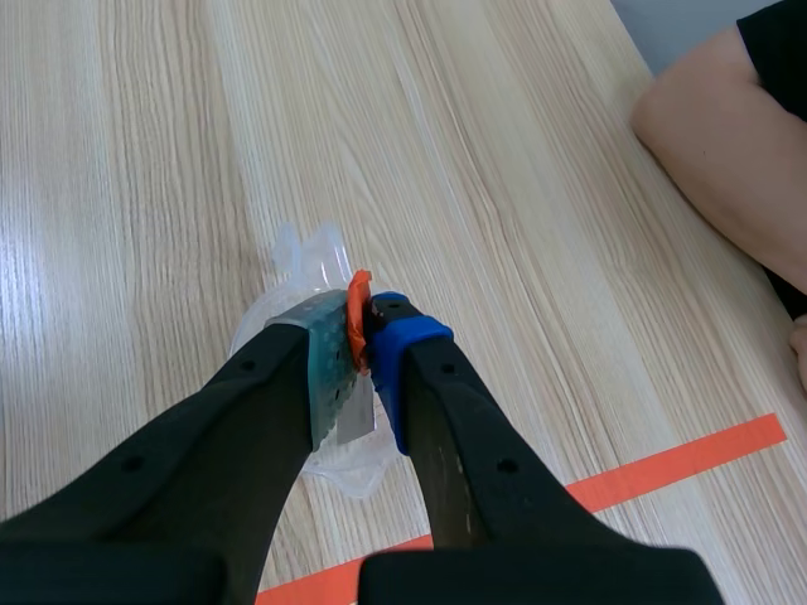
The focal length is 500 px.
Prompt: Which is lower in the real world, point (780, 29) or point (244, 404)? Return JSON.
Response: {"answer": "point (780, 29)"}

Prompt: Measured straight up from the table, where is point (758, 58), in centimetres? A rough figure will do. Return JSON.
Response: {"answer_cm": 10}

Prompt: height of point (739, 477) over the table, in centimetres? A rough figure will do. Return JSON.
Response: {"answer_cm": 0}

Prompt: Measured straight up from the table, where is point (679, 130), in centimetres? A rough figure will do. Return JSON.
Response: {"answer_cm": 4}

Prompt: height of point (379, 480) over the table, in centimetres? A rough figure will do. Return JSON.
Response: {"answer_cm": 0}

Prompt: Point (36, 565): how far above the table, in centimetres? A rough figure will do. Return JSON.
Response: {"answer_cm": 25}

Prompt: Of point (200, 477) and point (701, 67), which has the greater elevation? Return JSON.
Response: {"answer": "point (200, 477)"}

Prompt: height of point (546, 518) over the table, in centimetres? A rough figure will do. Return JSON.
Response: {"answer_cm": 25}

